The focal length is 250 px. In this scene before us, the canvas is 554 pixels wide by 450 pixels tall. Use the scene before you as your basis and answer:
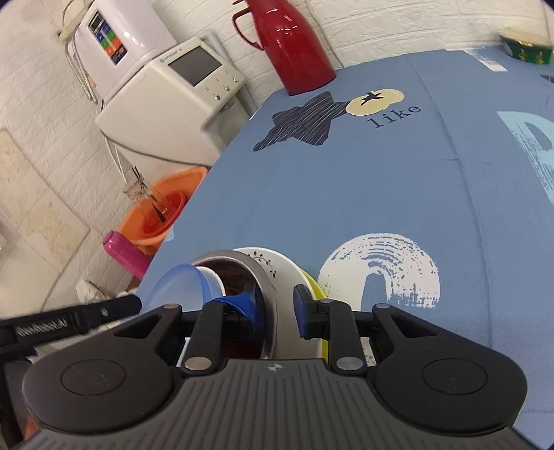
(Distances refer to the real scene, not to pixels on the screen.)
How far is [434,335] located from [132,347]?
0.288 ft

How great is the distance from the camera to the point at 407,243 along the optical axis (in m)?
0.19

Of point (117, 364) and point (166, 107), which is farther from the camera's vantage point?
point (166, 107)

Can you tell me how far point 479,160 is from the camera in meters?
0.20

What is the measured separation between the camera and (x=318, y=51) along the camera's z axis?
500mm

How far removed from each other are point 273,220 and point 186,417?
0.847ft

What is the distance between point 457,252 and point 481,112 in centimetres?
23.0

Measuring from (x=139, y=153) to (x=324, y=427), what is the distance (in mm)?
881

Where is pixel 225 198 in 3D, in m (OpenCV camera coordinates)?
(-0.076, -0.041, 0.379)

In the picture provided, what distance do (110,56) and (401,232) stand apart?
0.78m

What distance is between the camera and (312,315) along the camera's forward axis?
9.5 cm

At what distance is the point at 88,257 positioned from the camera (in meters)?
0.71

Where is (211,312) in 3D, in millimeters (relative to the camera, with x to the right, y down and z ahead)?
(-22, 30, 83)

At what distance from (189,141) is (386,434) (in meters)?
0.71

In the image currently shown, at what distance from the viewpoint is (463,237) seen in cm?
16.6

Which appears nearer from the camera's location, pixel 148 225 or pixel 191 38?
pixel 191 38

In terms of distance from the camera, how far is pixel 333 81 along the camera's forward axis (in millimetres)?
530

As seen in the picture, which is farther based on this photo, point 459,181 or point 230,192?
point 230,192

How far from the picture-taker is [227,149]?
0.52 m

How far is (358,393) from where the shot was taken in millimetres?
46

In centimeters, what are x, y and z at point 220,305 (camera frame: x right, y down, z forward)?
(-2.0, 2.9, 8.9)

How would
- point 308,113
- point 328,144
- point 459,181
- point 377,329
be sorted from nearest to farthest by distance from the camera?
1. point 377,329
2. point 459,181
3. point 328,144
4. point 308,113

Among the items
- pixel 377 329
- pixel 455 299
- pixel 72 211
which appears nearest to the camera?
pixel 377 329
